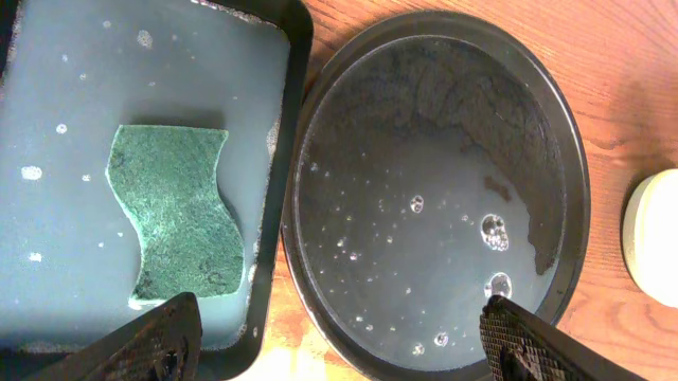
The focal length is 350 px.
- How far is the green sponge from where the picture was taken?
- The depth is 24.1 cm.
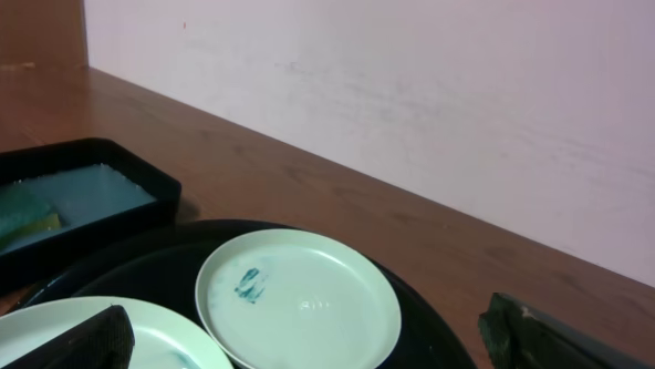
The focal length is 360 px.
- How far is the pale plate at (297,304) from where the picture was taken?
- The depth is 33.7 cm.
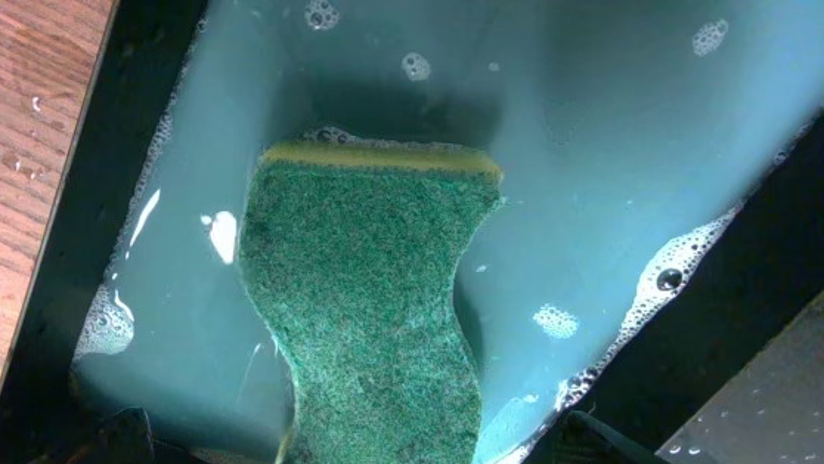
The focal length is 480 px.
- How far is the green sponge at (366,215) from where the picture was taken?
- The depth is 12.6 cm.
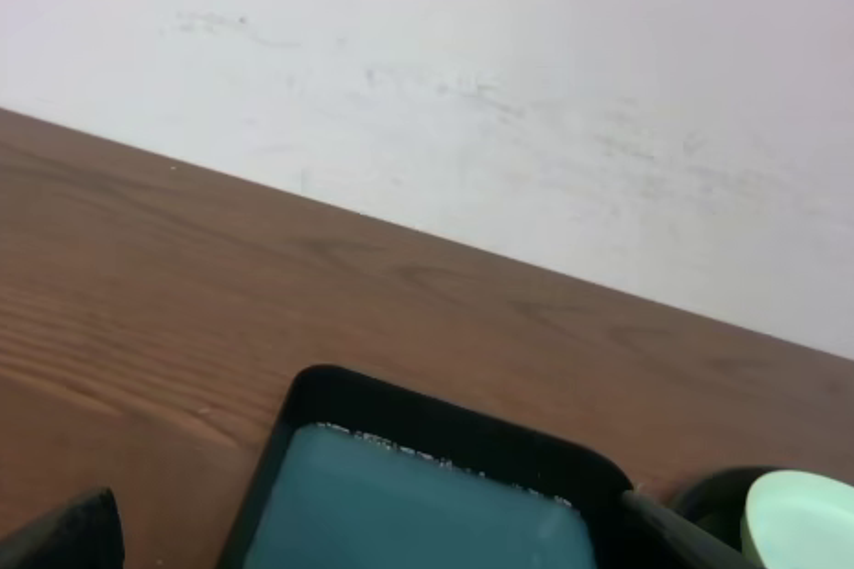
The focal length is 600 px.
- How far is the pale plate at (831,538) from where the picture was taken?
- The depth is 38.6 cm.
